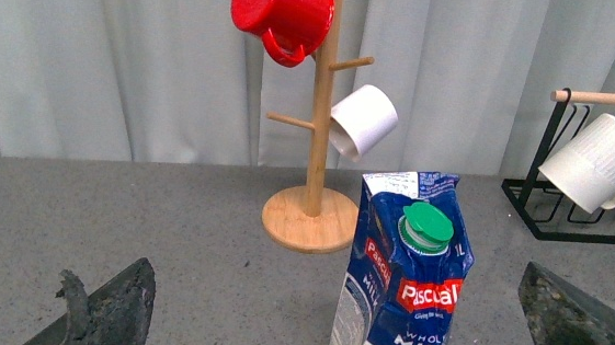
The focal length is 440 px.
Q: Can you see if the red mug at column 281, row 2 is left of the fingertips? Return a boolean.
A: True
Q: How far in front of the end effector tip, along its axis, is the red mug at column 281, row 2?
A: 32.1 cm.
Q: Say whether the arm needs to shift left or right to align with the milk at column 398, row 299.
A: Right.
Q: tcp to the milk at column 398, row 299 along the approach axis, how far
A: 11.9 cm.
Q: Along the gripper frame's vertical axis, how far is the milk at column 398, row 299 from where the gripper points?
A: Down: 12.0 cm.
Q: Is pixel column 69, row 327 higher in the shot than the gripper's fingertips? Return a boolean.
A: False.
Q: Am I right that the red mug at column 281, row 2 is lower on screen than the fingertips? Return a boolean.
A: False.
